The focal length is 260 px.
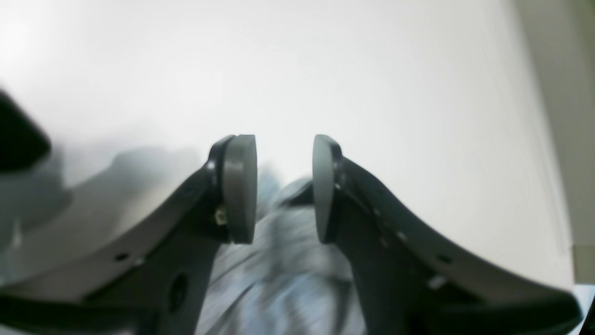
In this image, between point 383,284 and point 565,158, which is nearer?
point 383,284

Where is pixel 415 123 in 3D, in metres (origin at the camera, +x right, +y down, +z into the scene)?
(0.135, -0.050, 0.292)

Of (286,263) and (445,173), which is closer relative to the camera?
(286,263)

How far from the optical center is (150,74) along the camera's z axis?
7.04 inches

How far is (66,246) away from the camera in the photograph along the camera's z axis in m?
0.156

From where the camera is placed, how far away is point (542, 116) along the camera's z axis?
430mm

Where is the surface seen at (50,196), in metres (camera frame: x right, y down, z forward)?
(-0.152, 0.017, 0.154)

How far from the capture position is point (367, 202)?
0.072 metres

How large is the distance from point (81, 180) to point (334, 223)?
0.167 m

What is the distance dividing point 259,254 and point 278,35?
187 millimetres

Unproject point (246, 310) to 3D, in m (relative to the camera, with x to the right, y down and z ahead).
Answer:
(-0.039, 0.108, 0.192)

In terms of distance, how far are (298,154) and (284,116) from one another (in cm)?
3.5

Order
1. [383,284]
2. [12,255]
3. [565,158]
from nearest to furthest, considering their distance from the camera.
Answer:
[383,284]
[12,255]
[565,158]

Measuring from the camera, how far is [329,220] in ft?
0.302

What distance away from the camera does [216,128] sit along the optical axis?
19.7 centimetres

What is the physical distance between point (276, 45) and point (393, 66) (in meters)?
0.138

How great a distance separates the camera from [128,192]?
0.563 feet

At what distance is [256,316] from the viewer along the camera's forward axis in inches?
7.63

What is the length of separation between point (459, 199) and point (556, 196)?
0.279 meters

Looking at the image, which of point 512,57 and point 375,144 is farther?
point 512,57

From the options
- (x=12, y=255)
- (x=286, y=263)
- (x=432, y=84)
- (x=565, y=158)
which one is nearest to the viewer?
(x=12, y=255)

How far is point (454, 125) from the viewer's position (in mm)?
323

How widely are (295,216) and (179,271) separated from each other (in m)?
0.157
